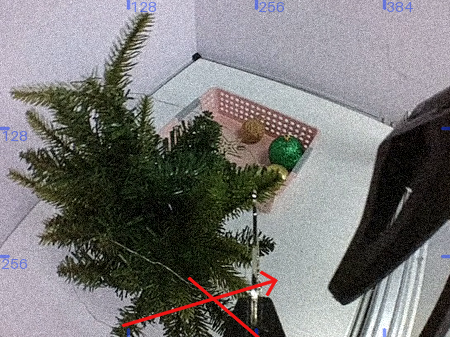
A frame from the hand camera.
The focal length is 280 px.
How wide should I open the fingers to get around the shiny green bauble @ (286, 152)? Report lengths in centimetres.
6.9
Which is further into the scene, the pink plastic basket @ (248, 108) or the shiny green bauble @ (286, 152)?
pink plastic basket
